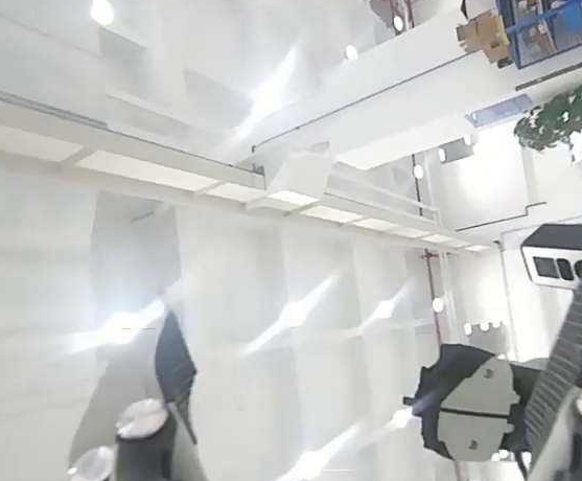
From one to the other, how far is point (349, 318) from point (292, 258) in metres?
1.172

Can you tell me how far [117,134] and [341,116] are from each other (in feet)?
9.165

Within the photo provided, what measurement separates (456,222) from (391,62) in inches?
114.58

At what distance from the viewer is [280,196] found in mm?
5792

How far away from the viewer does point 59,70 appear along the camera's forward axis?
4.396 metres

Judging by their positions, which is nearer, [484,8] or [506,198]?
[484,8]

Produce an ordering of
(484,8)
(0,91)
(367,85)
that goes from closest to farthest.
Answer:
(0,91), (484,8), (367,85)

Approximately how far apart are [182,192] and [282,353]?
212.6 cm

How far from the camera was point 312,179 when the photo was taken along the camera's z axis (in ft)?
19.334

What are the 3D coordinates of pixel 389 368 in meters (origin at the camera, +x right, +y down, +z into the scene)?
(1.429, 1.826, 6.331)

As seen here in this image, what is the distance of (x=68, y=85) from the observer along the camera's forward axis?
174.43 inches

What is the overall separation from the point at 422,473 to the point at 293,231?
3886 millimetres

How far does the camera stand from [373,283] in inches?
265.30

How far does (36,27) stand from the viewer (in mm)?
4300

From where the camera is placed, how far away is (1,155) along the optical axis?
4.454 metres

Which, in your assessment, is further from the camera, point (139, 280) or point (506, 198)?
point (506, 198)

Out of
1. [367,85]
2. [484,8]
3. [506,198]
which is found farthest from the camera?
[506,198]

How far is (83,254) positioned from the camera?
4925 mm

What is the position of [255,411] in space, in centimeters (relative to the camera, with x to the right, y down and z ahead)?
(-34.1, 187.4, 503.7)

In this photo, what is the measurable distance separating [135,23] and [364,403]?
4963 millimetres

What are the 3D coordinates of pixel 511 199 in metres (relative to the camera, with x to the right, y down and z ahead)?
(3.351, -0.606, 6.618)

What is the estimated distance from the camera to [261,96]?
20.181ft

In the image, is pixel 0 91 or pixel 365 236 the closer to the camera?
pixel 0 91
